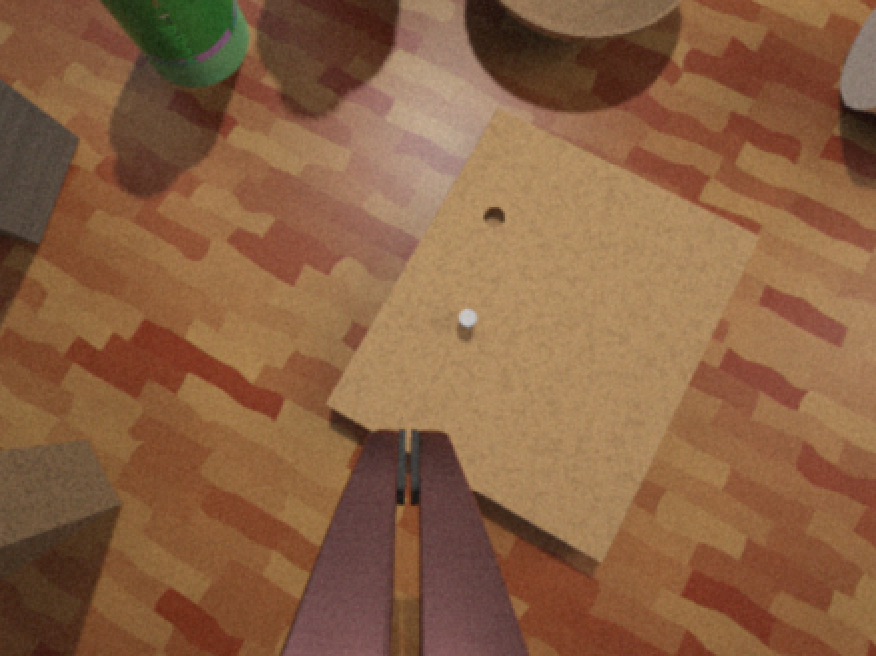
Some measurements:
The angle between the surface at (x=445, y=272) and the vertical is 90 degrees.
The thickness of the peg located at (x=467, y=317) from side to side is 7 millimeters.
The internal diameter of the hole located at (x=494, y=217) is 10 millimeters.
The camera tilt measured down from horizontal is 81 degrees.
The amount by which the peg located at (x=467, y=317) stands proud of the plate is 8 millimeters.
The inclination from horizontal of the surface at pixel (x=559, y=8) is 0 degrees.
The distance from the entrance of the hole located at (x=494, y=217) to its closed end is 5 millimeters.
